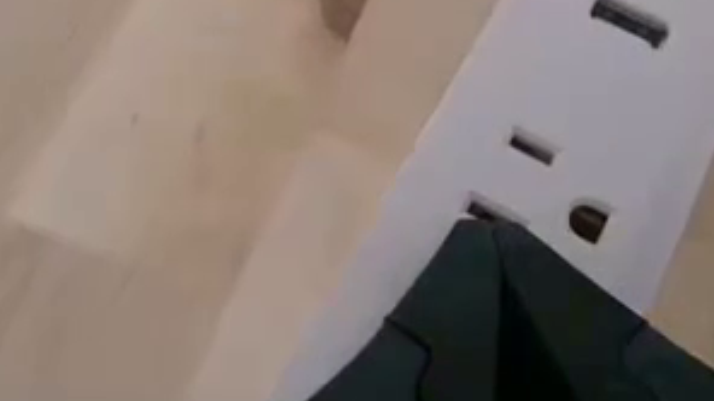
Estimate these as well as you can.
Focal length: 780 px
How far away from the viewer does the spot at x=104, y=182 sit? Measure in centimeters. 14.3 centimeters
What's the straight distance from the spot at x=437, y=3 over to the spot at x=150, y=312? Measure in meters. 0.079 meters
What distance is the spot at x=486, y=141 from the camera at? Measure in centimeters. 14.1 centimeters
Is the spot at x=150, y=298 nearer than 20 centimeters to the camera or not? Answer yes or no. yes
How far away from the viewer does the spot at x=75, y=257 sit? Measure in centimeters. 13.9 centimeters
